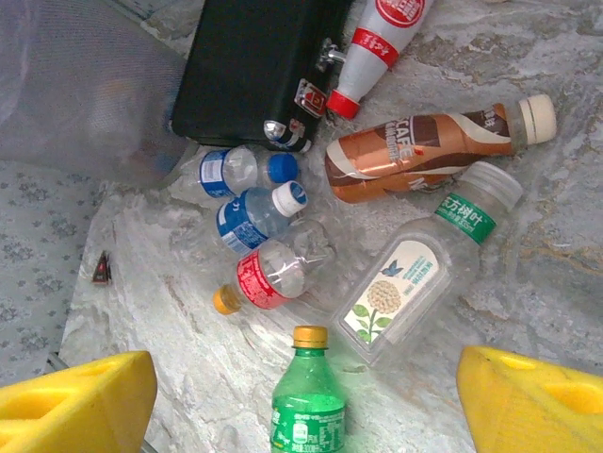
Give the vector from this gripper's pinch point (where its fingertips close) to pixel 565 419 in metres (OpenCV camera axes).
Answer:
(0.041, -0.005, -0.035)

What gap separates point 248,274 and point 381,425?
171mm

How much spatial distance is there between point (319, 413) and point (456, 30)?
1.132ft

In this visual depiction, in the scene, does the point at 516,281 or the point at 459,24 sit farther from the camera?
the point at 459,24

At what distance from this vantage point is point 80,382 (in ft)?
0.239

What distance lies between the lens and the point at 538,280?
252 millimetres

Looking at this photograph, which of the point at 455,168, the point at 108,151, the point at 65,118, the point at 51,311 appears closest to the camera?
the point at 455,168

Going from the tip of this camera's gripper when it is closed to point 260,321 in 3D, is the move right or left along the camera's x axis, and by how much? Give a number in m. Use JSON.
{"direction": "left", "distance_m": 0.048}

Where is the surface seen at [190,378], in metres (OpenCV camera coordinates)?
(-0.141, 0.190, 0.459)

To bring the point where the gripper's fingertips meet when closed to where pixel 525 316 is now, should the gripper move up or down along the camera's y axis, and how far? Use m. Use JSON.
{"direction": "down", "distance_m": 0.027}

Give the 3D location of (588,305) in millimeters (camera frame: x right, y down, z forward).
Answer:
(183, 50, 233)

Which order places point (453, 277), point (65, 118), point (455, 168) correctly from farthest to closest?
point (65, 118) > point (455, 168) > point (453, 277)

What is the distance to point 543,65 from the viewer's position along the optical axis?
10.85 inches

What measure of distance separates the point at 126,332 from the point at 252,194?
36.3cm

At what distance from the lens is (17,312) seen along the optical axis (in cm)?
69.6

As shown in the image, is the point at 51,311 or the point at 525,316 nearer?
the point at 525,316

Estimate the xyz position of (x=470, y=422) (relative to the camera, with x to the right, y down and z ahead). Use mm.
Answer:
(41, 47, 88)

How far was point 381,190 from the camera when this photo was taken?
0.295 meters

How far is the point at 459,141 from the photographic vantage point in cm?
26.2

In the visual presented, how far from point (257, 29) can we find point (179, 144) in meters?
0.202

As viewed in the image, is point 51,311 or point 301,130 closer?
point 301,130

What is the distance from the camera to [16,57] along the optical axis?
0.349 m

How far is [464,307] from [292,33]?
0.300 m

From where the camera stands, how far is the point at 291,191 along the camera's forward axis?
353 mm

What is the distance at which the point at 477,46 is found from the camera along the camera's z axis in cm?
31.0

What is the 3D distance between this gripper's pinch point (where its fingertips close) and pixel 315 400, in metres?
0.221

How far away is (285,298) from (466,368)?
26.0 centimetres
